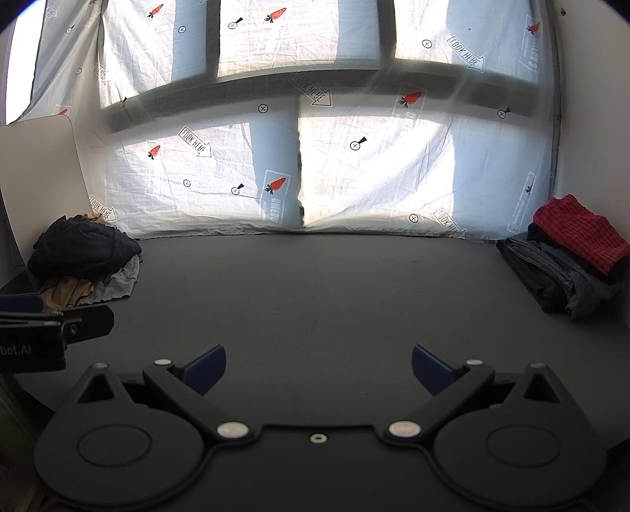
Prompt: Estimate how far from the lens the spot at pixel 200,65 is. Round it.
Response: Estimated at 0.69 metres.

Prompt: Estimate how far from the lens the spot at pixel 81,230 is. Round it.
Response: Estimated at 0.63 metres.

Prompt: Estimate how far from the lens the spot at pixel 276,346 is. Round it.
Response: Estimated at 0.48 metres.

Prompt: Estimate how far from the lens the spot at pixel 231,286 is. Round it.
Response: Estimated at 0.65 metres.

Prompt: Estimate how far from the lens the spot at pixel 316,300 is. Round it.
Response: Estimated at 0.60 metres.

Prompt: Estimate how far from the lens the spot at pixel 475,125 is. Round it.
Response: Estimated at 0.70 metres.

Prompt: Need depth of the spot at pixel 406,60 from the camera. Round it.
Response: I'd estimate 0.64 metres.

